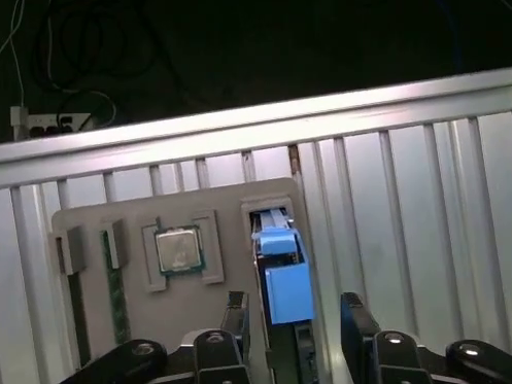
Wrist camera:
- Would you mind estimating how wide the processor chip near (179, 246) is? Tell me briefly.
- 3.4 cm
